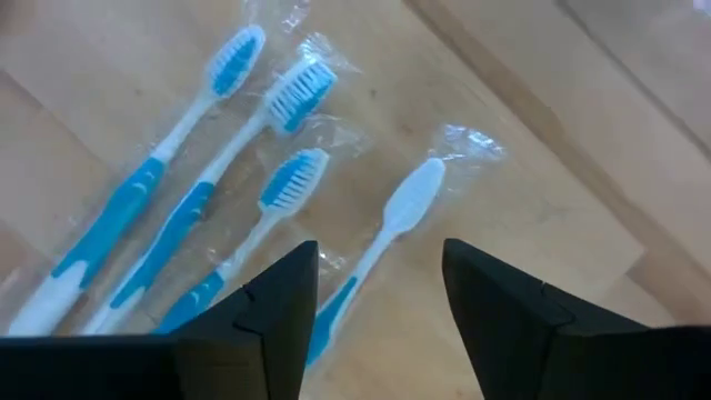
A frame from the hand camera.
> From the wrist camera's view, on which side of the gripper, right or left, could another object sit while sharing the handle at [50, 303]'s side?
left
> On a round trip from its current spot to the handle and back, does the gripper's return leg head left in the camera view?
no
